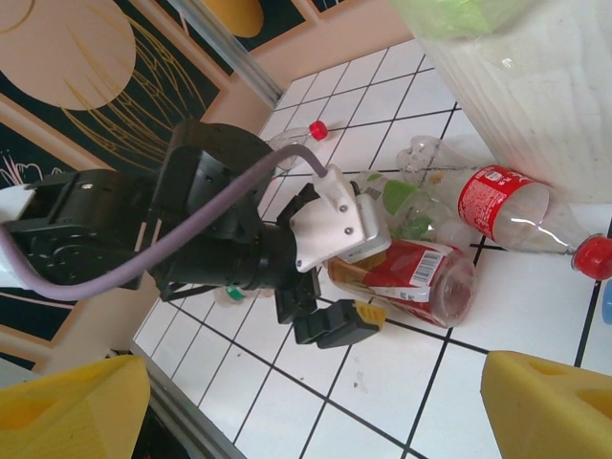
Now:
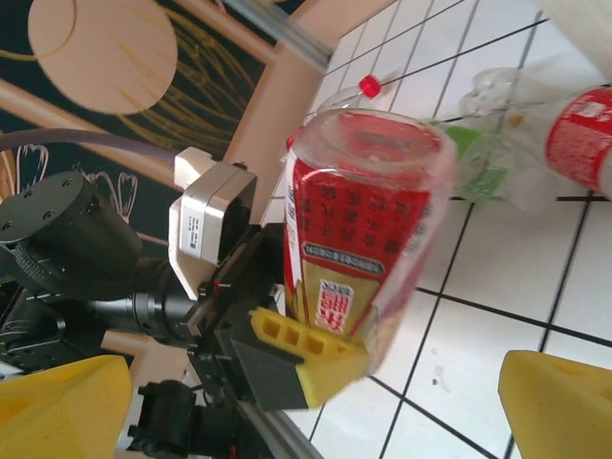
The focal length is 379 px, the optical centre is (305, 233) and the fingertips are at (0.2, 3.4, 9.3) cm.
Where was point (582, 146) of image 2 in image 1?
[486, 199]
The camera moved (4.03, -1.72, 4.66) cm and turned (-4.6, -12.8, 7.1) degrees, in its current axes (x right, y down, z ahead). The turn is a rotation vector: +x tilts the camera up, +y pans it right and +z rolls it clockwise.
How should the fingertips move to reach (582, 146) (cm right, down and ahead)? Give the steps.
Match in image 1: (486, 199)
Lens distortion: too large to triangulate
Depth by eye ≈ 23.7 cm
Right of the camera ≈ 17.6 cm
Down from the camera ≈ -5.5 cm
From the fingertips = (right, down, depth) - fingertips = (17.6, -5.5, 23.7) - (0.2, 3.4, 9.3) = (17.4, -8.9, 14.4) cm
Is that point where the fingertips would close? no
